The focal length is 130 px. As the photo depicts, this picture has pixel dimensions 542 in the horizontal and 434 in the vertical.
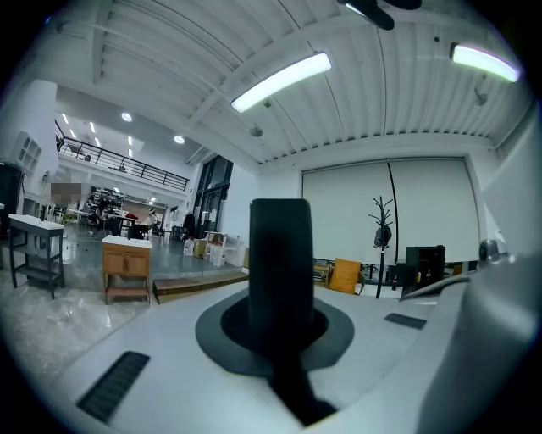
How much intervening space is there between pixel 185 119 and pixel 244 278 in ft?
10.557

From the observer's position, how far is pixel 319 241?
2.354 m

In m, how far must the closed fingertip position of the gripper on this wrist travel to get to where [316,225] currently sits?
2.514

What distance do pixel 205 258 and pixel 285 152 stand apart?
334.0cm

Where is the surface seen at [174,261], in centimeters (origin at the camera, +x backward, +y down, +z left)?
(-237.0, 97.8, 212.3)

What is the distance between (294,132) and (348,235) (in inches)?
82.62

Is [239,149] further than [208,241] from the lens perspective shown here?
No

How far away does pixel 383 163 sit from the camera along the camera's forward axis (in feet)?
6.116

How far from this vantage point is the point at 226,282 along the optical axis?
7.098 ft

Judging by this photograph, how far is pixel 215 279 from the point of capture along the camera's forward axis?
2.109 meters

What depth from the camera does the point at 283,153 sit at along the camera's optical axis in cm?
275.3

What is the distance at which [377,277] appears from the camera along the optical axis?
2180 mm

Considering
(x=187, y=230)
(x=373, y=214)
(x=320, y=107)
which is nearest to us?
(x=320, y=107)

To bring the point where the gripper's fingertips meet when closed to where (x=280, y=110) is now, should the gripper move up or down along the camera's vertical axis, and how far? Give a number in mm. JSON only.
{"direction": "up", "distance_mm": 1696}

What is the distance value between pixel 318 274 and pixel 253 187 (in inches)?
102.45

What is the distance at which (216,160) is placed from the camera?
5.980m

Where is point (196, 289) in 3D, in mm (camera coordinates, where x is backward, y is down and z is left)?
(-1697, 1131, 1146)

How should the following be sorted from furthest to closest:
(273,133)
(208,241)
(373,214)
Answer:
(208,241) → (273,133) → (373,214)

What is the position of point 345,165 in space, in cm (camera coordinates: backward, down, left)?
(-229.6, -105.3, -152.5)

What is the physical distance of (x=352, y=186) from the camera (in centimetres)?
216.5

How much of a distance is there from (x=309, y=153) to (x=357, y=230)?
1778 mm

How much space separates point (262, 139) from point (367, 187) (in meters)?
2.234

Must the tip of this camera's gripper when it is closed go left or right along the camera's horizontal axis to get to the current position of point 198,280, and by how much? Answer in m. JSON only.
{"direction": "left", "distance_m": 1.237}

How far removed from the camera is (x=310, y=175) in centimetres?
274.6

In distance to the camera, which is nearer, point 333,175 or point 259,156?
point 333,175

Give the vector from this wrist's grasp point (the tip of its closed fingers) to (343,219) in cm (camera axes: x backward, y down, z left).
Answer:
(-205.8, -0.5, -133.5)

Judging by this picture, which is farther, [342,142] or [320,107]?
[342,142]
